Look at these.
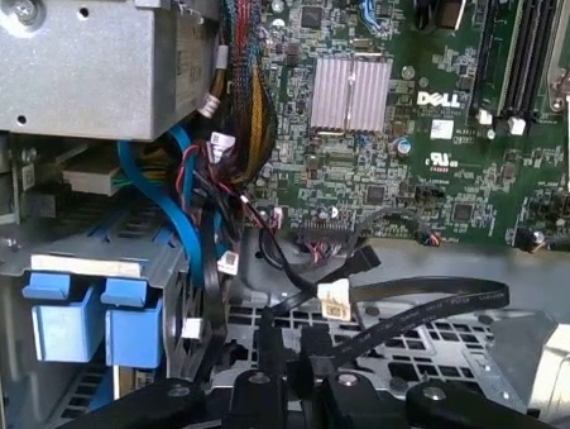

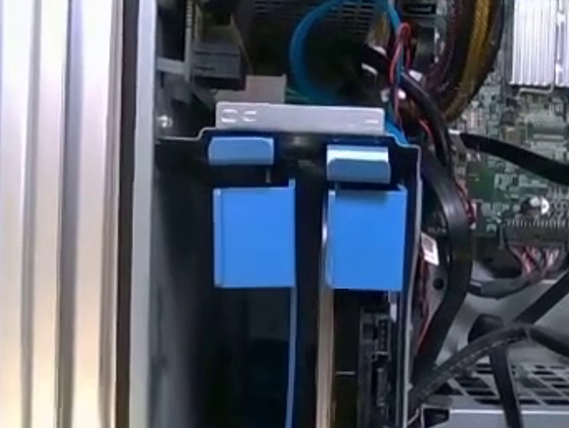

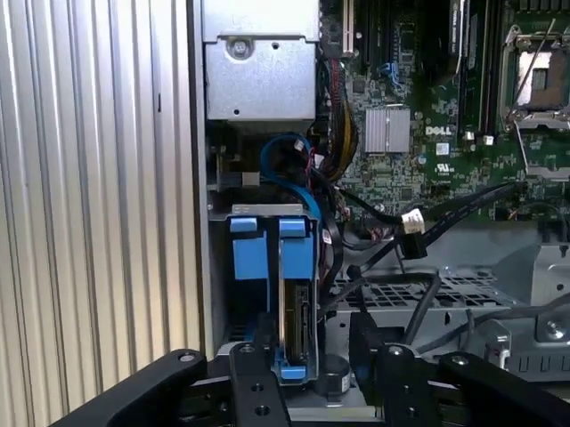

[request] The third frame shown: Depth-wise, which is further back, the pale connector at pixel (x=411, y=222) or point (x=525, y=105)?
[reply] Point (x=525, y=105)
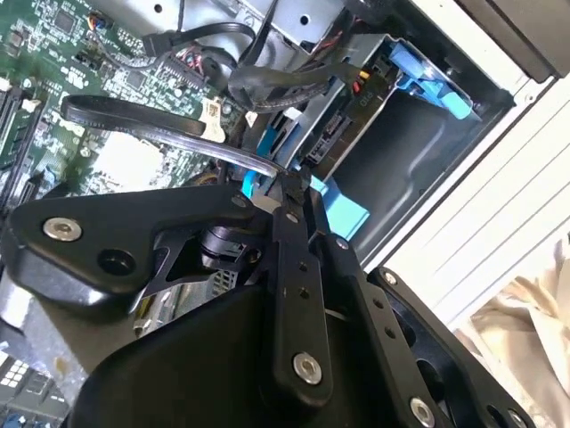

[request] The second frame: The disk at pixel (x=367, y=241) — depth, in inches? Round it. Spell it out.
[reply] Seven inches
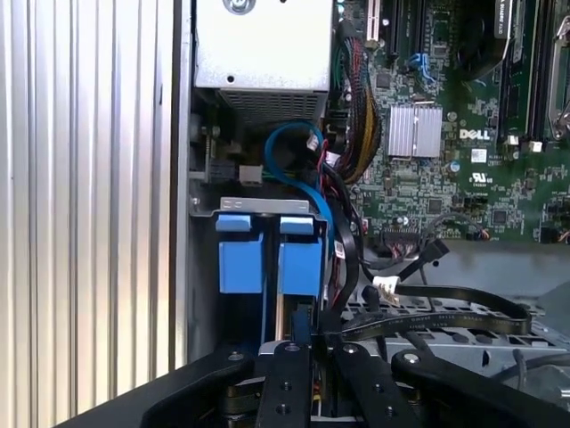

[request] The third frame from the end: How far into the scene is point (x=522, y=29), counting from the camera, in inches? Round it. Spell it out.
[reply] Thirteen inches
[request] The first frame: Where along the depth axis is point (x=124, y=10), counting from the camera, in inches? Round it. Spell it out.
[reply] Six inches
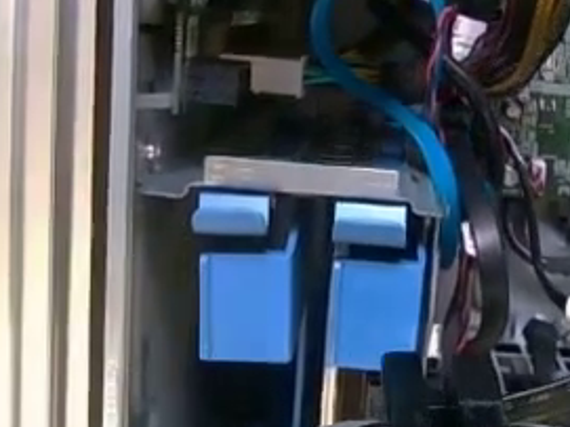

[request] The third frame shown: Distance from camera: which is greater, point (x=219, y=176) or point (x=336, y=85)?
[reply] Point (x=336, y=85)
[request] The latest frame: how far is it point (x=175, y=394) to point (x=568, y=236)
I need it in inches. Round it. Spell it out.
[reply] Six inches
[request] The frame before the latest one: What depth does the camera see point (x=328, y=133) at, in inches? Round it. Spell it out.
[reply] Twelve inches
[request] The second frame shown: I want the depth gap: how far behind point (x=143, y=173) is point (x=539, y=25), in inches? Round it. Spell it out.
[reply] Five inches
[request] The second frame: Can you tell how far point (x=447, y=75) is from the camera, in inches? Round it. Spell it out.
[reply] Ten inches
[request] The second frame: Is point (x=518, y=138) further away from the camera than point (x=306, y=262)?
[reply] Yes
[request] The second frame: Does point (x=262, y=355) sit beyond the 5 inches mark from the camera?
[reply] Yes
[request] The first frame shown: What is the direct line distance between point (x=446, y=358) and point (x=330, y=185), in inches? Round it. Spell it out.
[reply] Five inches
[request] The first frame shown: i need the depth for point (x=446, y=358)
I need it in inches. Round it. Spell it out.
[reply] Thirteen inches
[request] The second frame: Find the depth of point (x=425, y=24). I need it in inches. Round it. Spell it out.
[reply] Twelve inches
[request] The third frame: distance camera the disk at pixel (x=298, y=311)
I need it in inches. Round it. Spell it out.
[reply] Nine inches
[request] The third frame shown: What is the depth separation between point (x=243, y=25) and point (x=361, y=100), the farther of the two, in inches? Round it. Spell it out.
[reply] Six inches
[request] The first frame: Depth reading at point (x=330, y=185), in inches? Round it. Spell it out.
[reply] Thirteen inches
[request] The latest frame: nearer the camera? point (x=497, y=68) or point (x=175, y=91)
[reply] Point (x=175, y=91)
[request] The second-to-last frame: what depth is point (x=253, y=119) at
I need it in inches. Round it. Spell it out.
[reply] Nine inches
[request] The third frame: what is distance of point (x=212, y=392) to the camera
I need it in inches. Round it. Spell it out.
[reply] Four inches
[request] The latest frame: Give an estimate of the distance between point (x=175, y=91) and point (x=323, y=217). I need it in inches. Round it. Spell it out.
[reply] Two inches
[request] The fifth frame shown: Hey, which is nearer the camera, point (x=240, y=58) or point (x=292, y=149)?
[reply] Point (x=240, y=58)
